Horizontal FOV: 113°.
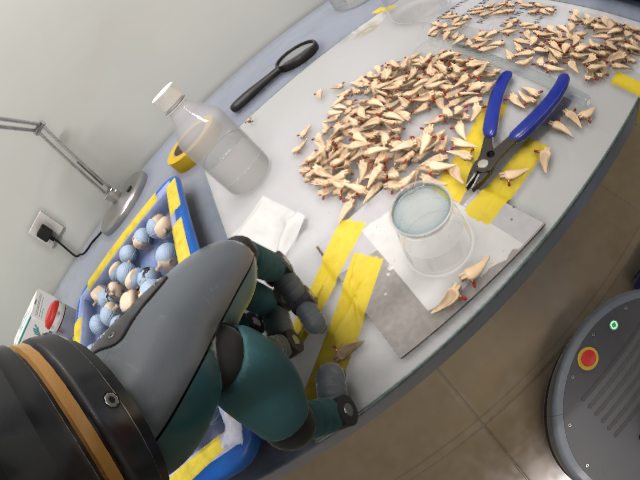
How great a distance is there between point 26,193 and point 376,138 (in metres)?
0.852

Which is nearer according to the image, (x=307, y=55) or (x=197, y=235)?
(x=197, y=235)

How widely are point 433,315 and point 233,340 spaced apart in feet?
0.372

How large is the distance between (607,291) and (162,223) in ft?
3.387

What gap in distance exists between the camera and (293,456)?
0.546 ft

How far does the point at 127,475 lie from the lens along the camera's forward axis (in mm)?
44

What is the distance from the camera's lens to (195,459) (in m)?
0.159

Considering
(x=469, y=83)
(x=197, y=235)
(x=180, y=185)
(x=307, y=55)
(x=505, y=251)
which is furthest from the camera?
(x=307, y=55)

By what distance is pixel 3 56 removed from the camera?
38.1cm

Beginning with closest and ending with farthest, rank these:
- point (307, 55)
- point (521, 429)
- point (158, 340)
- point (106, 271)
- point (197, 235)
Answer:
point (158, 340) → point (197, 235) → point (106, 271) → point (307, 55) → point (521, 429)

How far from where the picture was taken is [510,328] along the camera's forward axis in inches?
29.93

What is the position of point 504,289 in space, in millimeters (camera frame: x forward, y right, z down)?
(155, 101, 27)

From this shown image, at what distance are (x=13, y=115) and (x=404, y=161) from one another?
0.841 meters

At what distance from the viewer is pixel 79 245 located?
2.375ft

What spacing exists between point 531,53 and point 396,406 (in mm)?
889

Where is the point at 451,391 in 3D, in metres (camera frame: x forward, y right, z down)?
(0.765, 0.359, 0.413)

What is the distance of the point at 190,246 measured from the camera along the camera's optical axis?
284 millimetres

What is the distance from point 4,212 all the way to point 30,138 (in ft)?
0.737

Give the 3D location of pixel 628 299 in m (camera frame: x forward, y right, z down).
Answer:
(0.443, 0.638, 0.123)

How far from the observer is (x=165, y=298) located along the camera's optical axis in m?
0.090

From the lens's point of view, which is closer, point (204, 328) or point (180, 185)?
point (204, 328)

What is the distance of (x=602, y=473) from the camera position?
1.031 feet

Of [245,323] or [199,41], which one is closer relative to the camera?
[245,323]
